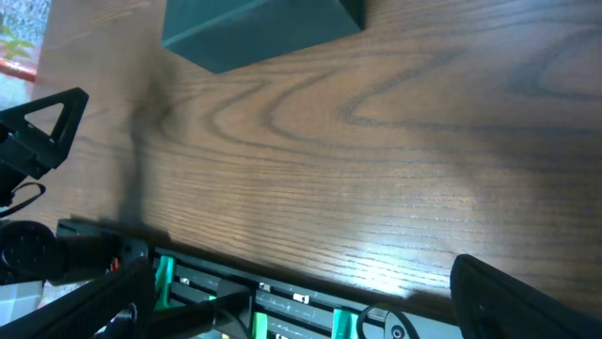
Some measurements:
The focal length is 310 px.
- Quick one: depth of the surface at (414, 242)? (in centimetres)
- Approximately 24.2 centimetres.
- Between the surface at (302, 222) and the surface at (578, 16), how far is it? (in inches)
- Approximately 10.3 inches.
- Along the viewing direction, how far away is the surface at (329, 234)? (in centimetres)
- Approximately 28.3 centimetres.
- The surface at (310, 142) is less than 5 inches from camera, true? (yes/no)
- No.
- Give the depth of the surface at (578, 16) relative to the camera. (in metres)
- Approximately 0.206 metres.
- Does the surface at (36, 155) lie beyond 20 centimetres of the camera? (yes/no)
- Yes.
